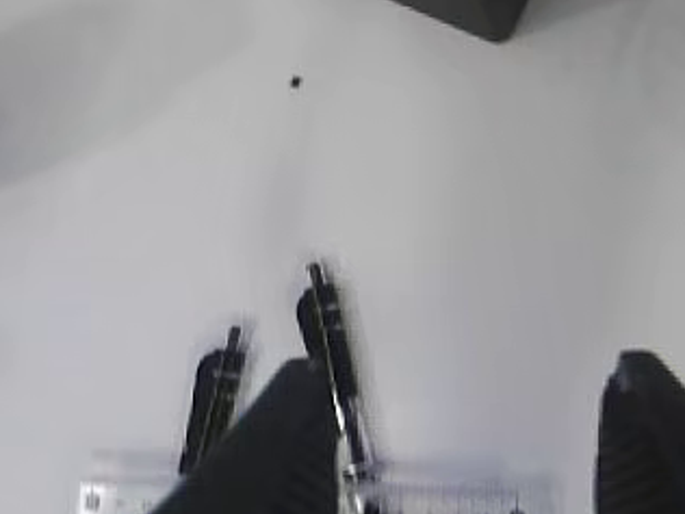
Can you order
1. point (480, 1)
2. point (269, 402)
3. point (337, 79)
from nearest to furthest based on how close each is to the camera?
1. point (269, 402)
2. point (480, 1)
3. point (337, 79)

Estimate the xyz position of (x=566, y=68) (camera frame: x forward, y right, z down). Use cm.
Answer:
(38.3, 8.3, -7.0)

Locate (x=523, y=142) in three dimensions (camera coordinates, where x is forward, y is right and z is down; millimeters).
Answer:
(385, 66, -42)

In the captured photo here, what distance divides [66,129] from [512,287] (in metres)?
0.184

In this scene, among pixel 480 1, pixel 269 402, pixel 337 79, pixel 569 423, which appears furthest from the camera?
pixel 337 79

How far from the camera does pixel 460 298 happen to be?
0.386 m

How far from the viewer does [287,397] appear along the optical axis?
0.108 meters

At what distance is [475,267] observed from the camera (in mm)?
385

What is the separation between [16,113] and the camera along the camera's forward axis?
0.432m

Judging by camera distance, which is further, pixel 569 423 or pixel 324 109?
pixel 324 109

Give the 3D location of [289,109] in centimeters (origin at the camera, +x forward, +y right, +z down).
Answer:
(40.7, -2.0, -5.6)

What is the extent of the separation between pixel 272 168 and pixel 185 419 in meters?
0.097

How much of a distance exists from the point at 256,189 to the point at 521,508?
150 mm

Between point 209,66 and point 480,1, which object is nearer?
point 480,1

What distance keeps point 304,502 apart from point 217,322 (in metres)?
0.306

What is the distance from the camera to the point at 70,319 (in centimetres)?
41.9

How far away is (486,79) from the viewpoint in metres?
0.390

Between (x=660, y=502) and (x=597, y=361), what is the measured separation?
0.954 ft

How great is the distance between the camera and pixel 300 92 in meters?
0.406

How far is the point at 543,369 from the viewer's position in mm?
377

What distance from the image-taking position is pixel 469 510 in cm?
36.7

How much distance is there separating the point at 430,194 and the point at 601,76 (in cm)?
7.7
